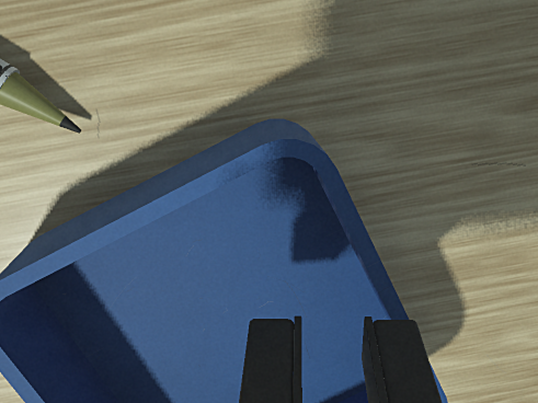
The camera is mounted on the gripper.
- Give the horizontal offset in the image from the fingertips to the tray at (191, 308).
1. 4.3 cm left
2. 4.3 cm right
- 1.
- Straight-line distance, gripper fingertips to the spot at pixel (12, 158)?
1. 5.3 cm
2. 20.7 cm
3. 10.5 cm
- 3.
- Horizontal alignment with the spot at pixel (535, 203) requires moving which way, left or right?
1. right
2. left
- 1.
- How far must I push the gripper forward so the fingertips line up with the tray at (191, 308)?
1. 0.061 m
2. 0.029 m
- 2.
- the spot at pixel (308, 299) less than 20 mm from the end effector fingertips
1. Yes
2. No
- 2.
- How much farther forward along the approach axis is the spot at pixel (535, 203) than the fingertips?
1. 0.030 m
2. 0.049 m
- 2.
